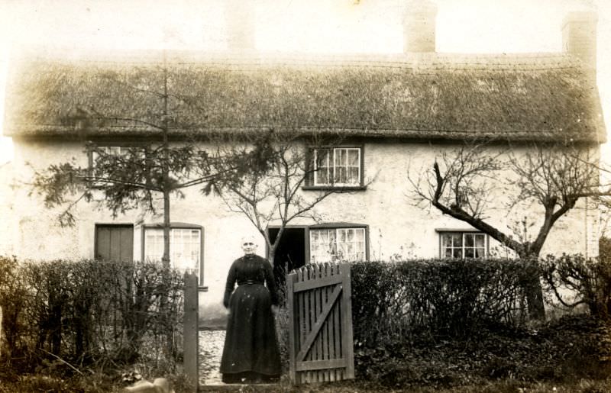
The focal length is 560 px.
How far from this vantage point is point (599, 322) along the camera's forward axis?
785 centimetres

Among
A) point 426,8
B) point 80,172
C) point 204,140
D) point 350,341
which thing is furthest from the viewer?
point 426,8

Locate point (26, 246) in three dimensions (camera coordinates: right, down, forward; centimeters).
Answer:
(-614, 111, 1220)

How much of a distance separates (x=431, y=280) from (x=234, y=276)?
9.59 feet

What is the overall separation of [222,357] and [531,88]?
10.9 m

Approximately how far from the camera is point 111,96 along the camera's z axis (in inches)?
506

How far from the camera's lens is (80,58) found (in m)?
13.5

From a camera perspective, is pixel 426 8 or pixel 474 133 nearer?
pixel 474 133

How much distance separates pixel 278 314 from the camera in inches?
338

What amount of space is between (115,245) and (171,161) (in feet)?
16.8

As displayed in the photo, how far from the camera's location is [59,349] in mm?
7270

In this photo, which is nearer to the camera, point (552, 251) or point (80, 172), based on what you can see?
point (80, 172)

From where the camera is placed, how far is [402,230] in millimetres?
13078

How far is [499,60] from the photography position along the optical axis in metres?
15.0

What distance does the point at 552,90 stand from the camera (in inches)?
558

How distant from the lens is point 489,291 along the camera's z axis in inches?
326

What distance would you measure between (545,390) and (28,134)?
442 inches

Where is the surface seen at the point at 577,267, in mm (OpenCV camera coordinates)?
(4005, 1045, 8164)

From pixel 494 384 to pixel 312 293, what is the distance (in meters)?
2.52

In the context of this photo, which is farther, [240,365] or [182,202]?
[182,202]

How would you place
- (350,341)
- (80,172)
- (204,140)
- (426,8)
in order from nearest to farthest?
(350,341) → (80,172) → (204,140) → (426,8)

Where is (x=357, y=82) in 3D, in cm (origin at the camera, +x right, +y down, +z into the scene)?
(132, -287, 1401)

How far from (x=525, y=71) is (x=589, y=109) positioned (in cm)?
190
